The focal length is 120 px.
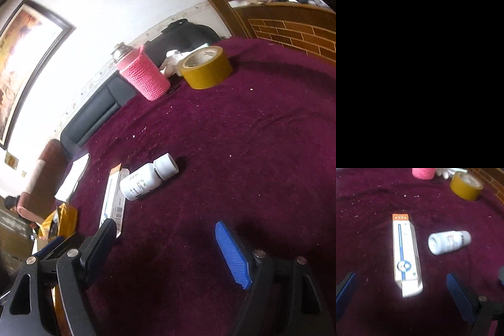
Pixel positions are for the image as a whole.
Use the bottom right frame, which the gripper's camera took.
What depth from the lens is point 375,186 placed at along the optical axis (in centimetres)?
28.1

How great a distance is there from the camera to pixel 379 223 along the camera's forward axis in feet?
0.71

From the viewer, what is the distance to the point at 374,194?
10.39 inches

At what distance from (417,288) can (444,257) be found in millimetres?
78

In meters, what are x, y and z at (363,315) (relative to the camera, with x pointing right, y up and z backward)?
(-0.071, -0.087, -0.133)

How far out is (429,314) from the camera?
0.15 meters

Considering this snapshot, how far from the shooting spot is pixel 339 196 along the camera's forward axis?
0.24m

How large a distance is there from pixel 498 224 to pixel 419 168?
302mm

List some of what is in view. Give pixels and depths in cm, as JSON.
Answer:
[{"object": "long white box", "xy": [405, 252], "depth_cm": 17.6}, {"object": "dark red tablecloth", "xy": [367, 205], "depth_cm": 24.0}, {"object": "small white bottle", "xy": [448, 242], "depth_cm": 18.7}]

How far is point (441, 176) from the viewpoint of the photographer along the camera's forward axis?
0.40 metres

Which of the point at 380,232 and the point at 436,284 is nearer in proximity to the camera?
the point at 436,284

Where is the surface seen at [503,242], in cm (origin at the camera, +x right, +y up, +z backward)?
(22.7, 1.8, -26.9)

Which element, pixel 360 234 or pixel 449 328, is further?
pixel 360 234

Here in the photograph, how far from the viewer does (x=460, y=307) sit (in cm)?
8.5

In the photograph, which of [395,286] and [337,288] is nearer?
[337,288]

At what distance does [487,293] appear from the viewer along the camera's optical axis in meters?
0.19

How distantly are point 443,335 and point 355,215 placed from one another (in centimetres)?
26.9

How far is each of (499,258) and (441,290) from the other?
0.548 ft
